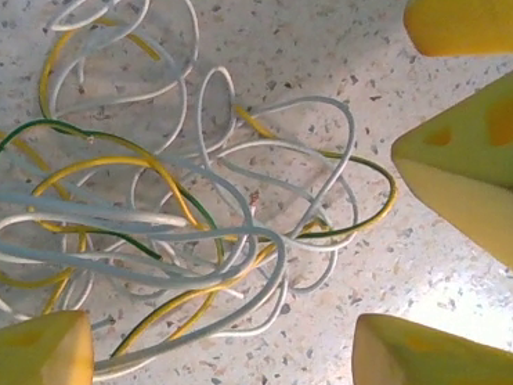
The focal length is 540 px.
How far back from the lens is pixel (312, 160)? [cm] Around 18.2 cm.
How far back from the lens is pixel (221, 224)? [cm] Around 17.3 cm.
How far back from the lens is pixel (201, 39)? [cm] Around 17.4 cm.
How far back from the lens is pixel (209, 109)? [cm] Around 17.4 cm.
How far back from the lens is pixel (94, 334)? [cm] Around 16.2 cm.
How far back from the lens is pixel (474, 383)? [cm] Around 7.4 cm.
